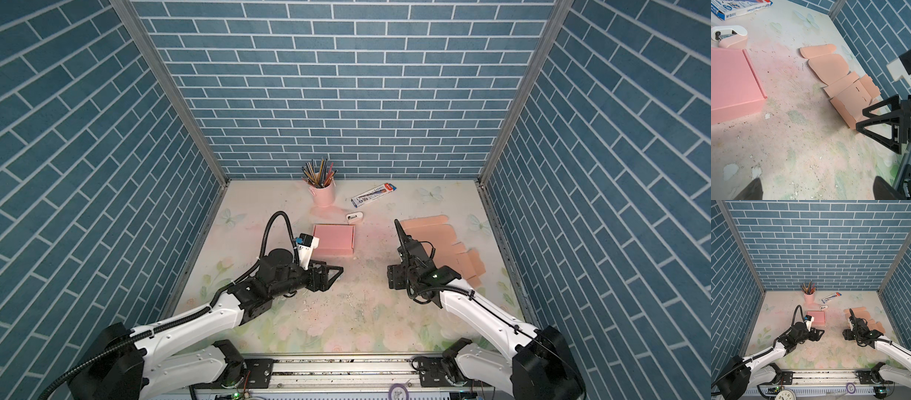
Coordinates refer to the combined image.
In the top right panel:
the blue pencil carton at pixel (738, 4) left/right of gripper: left
forward distance from the jaw tips along the tool axis to the small white stapler at pixel (728, 35): 23.6 cm
TCP to the flat peach blank at pixel (838, 68) along tool axis: 44.0 cm
